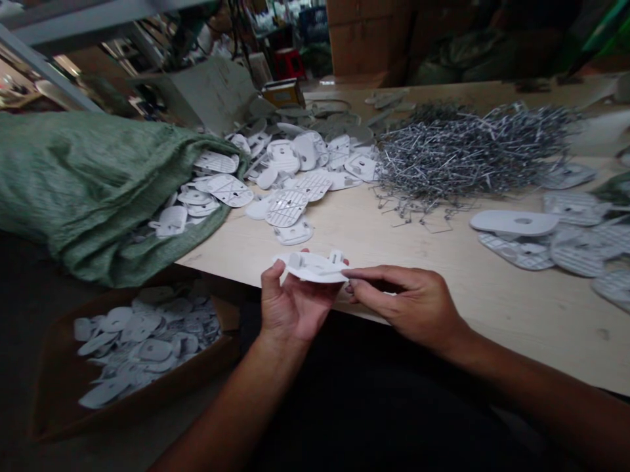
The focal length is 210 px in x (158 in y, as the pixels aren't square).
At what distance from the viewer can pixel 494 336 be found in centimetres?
30.0

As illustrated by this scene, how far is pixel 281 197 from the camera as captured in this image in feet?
1.70

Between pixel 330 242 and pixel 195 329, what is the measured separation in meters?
0.79

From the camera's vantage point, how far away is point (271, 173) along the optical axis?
0.59 meters

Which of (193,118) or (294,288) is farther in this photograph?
(193,118)

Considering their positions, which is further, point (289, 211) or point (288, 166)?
point (288, 166)

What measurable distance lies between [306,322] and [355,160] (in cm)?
53.6

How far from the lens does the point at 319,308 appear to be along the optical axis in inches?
10.98

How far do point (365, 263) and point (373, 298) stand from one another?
20.0 cm

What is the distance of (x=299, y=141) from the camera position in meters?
0.60

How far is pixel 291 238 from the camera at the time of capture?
47.2 cm

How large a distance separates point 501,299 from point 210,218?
64.2 cm

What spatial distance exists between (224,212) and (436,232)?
52.2 centimetres

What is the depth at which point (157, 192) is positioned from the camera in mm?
529

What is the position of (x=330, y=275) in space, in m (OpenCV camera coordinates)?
(0.018, 0.061, 0.243)

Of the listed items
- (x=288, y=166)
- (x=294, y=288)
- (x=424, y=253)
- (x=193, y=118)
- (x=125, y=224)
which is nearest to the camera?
(x=294, y=288)

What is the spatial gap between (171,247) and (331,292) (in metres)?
0.42

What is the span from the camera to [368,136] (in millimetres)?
628

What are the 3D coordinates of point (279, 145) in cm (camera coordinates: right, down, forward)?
(-10.2, -34.7, 60.9)

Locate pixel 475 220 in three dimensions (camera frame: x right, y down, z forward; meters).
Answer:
(0.325, -0.042, 0.414)

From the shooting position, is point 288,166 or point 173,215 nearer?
point 173,215

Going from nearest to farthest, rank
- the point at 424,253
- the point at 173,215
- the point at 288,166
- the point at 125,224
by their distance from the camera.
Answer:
the point at 424,253, the point at 125,224, the point at 173,215, the point at 288,166

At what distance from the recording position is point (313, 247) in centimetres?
45.3
